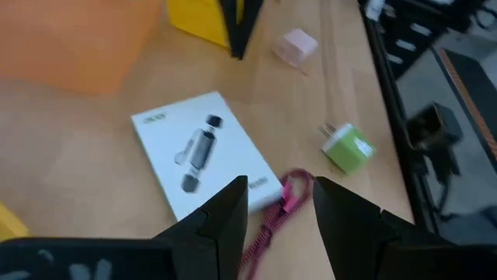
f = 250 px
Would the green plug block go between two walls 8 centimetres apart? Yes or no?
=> Yes.
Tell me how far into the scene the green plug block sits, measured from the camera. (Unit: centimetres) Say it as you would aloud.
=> Twenty-five centimetres.
